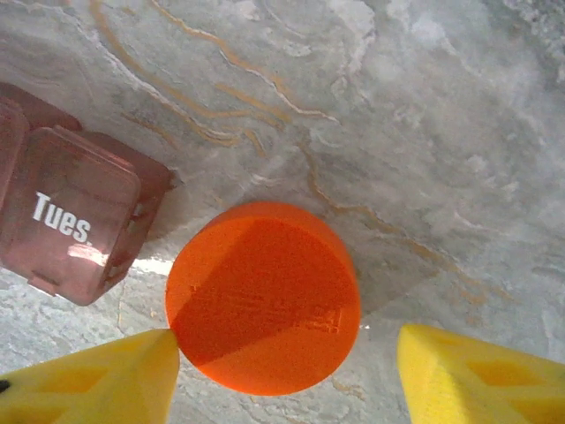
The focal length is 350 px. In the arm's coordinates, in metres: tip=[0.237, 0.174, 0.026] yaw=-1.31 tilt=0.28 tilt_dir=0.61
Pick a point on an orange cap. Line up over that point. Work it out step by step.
Orange cap: pixel (264, 296)
Where the gripper would land: (287, 343)
Error right in the picture ≈ -0.005 m
Error up in the picture ≈ 0.016 m
Picture right, in the arm's axes = (cos(yaw), sin(yaw)) = (cos(-1.31), sin(-1.31)) = (0.258, -0.966)
Picture up, in the arm's axes = (-sin(yaw), cos(yaw)) = (0.966, 0.258)
Move = error right × picture right + error up × picture up = -0.005 × (0.258, -0.966) + 0.016 × (0.966, 0.258) = (0.014, 0.009) m
New position = tip + move = (0.237, 0.174) + (0.014, 0.009) = (0.251, 0.183) m
Distance to move = √(0.014² + 0.009²) = 0.017 m
Lined up before moving (within 0.02 m)? 0.017 < 0.02, so yes
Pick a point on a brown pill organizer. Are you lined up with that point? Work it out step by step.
Brown pill organizer: pixel (70, 221)
Where the gripper would land: (287, 343)
Error right in the picture ≈ -0.050 m
Error up in the picture ≈ 0.036 m
Picture right, in the arm's axes = (cos(yaw), sin(yaw)) = (cos(-1.31), sin(-1.31)) = (0.258, -0.966)
Picture up, in the arm's axes = (-sin(yaw), cos(yaw)) = (0.966, 0.258)
Move = error right × picture right + error up × picture up = -0.050 × (0.258, -0.966) + 0.036 × (0.966, 0.258) = (0.022, 0.058) m
New position = tip + move = (0.237, 0.174) + (0.022, 0.058) = (0.259, 0.232) m
Distance to move = √(0.022² + 0.058²) = 0.062 m
Lined up (within 0.02 m)? 0.062 ≥ 0.02, so no
